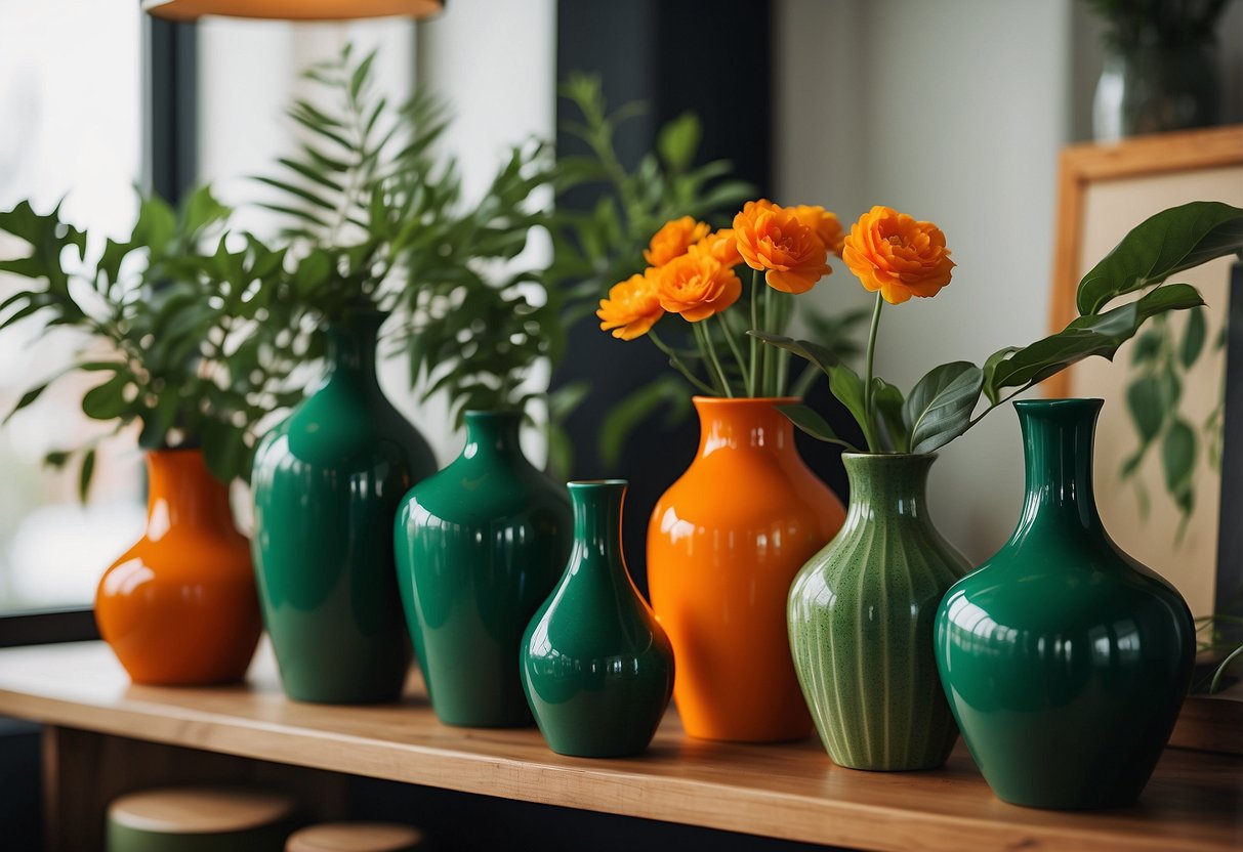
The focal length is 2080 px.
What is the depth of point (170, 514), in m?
1.98
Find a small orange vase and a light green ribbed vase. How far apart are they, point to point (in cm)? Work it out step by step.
Small orange vase: pixel (737, 570), depth ≈ 161.3 cm
Light green ribbed vase: pixel (876, 623), depth ≈ 150.0 cm
Difference across the image ≈ 9.9 cm
Depth difference = 161.3 − 150.0 = 11.3 cm
Total distance = √(difference across the image² + depth difference²) = √(9.9² + 11.3²) = 15.0 cm
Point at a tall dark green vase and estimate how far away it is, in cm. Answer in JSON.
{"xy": [1063, 639], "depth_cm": 139.8}
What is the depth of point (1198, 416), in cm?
202.8
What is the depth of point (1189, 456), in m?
2.05
